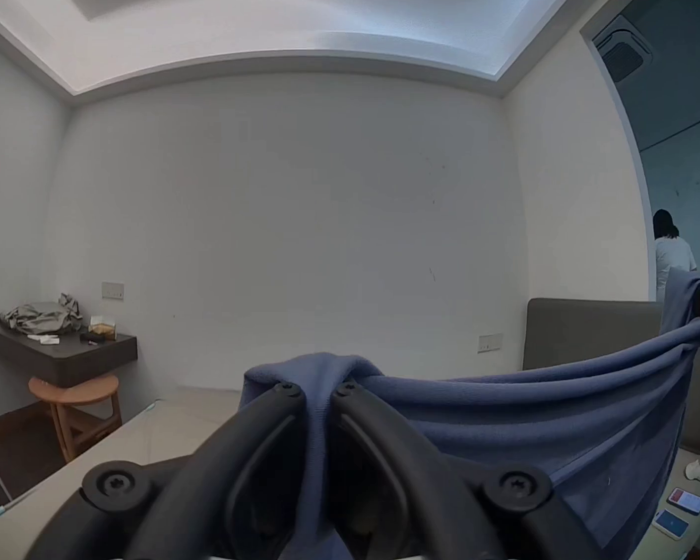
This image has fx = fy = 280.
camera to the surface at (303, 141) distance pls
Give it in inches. The depth is 54.3 inches.
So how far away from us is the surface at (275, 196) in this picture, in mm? About 1360 millimetres.
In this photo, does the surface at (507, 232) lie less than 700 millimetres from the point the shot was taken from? no
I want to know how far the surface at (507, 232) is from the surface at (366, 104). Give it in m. About 1.129 metres apart.
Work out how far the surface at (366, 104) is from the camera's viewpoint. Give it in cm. Maybe 142.9 centimetres.
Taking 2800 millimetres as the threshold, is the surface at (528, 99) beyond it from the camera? no
